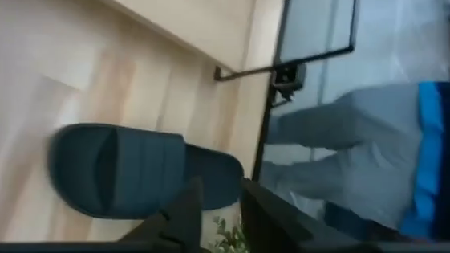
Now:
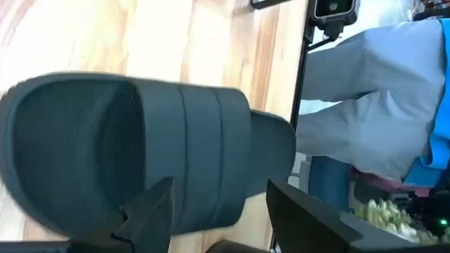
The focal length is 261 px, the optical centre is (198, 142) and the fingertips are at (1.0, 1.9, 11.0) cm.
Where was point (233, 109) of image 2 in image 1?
[171, 145]
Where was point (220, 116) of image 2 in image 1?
[163, 148]
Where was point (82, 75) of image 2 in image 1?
[94, 124]
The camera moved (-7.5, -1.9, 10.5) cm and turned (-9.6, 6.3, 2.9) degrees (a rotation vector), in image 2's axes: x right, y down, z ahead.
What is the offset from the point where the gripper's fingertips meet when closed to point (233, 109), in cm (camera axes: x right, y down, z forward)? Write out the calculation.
Same point in image 1: (171, 145)
Lens distortion: small
Corrected for the turn = (171, 145) rotated by (9.6, -6.3, -2.9) degrees = (140, 103)
Parallax in x = 140 - 233 = -93 px
Pixels from centre = 140 - 198 = -58 px
Depth = (focal length × move right - pixels from centre × move ahead) / parallax = (261 × (-7.5) - (-58) × 10.5) / (-93) = (-1957.5 - (-609)) / (-93) = -1348.5 / (-93) = 14.5 cm
Right of the camera = (x - centre x) × depth / focal length = (233 - 198) × 14.5 / 261 = 1.9 cm
Down from the camera = (y - centre y) × depth / focal length = (109 - 142) × 14.5 / 261 = -1.8 cm
From the fingertips = (right, down, depth) - fingertips = (1.9, -1.8, 14.5) - (1.0, 1.9, 11.0) = (0.9, -3.7, 3.5) cm
Between the fingers? no
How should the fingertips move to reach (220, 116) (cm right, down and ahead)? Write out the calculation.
Same point in image 1: (163, 148)
Lens distortion: small
Corrected for the turn = (163, 148) rotated by (9.6, -6.3, -2.9) degrees = (132, 106)
Parallax in x = 132 - 220 = -88 px
Pixels from centre = 132 - 198 = -66 px
Depth = (focal length × move right - pixels from centre × move ahead) / parallax = (261 × (-7.5) - (-66) × 10.5) / (-88) = (-1957.5 - (-693)) / (-88) = -1264.5 / (-88) = 14.4 cm
Right of the camera = (x - centre x) × depth / focal length = (220 - 198) × 14.4 / 261 = 1.2 cm
Down from the camera = (y - centre y) × depth / focal length = (116 - 142) × 14.4 / 261 = -1.4 cm
From the fingertips = (right, down, depth) - fingertips = (1.2, -1.4, 14.4) - (1.0, 1.9, 11.0) = (0.2, -3.3, 3.4) cm
Between the fingers? no
